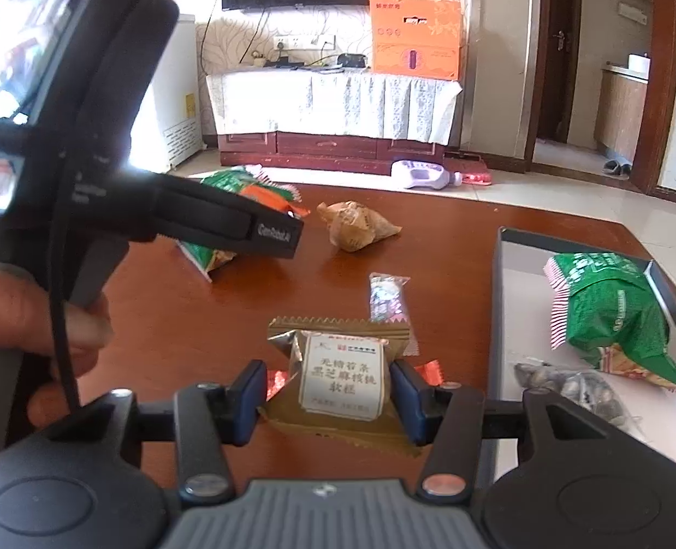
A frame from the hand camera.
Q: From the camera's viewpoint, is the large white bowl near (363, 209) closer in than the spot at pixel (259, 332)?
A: Large white bowl not found
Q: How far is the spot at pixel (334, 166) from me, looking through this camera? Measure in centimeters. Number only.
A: 197.5
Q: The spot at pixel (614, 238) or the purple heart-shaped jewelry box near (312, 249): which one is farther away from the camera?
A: Purple heart-shaped jewelry box not visible
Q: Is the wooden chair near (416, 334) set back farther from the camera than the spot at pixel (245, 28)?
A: No wooden chair in view
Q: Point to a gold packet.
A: (338, 380)
